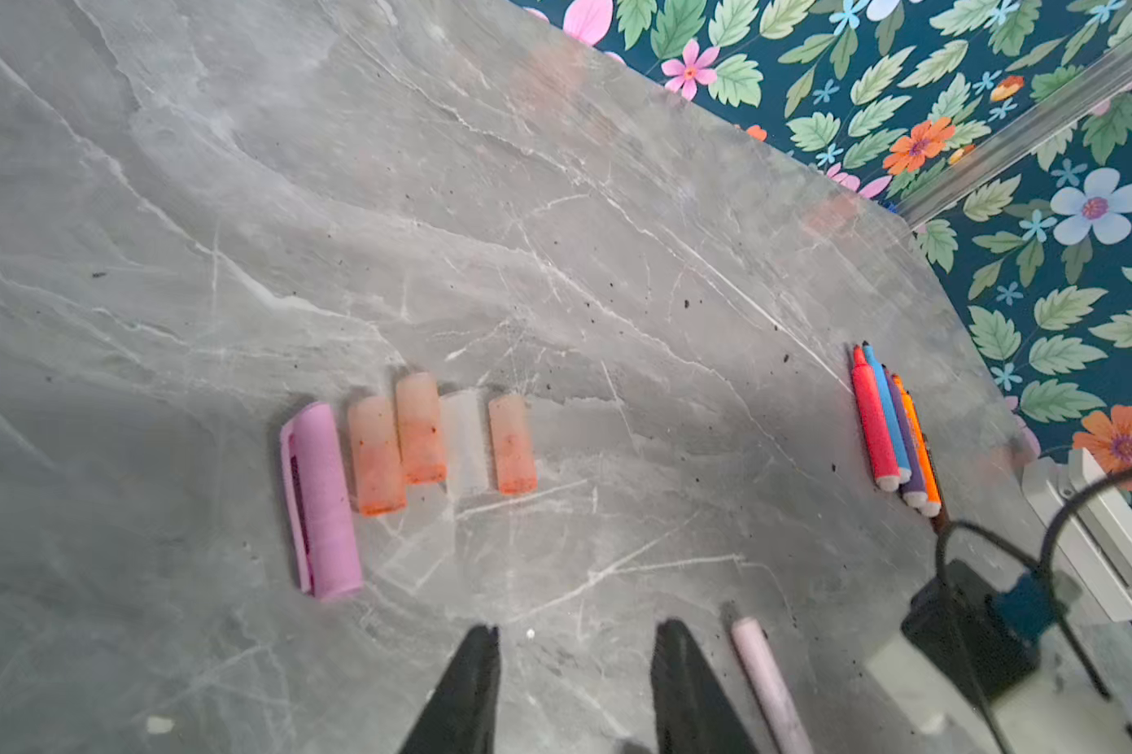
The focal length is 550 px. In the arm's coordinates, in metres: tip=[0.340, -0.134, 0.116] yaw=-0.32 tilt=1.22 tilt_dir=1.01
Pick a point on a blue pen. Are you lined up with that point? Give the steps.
Blue pen: pixel (886, 399)
Going straight down, the gripper lands at: (382, 727)
Offset right in the picture ≈ 0.344 m
Offset up in the picture ≈ 0.216 m
Picture right, in the arm's axes = (cos(yaw), sin(yaw)) = (cos(-0.32), sin(-0.32)) = (0.949, -0.315)
Picture up, in the arm's axes = (-sin(yaw), cos(yaw)) = (0.315, 0.949)
Move = offset right × picture right + offset up × picture up = 0.344 × (0.949, -0.315) + 0.216 × (0.315, 0.949) = (0.394, 0.097) m
Target = tip + move = (0.340, -0.134) + (0.394, 0.097) = (0.734, -0.037) m
Length of the move = √(0.394² + 0.097²) = 0.406 m
Lined up (within 0.02 m)? 0.406 ≥ 0.02, so no
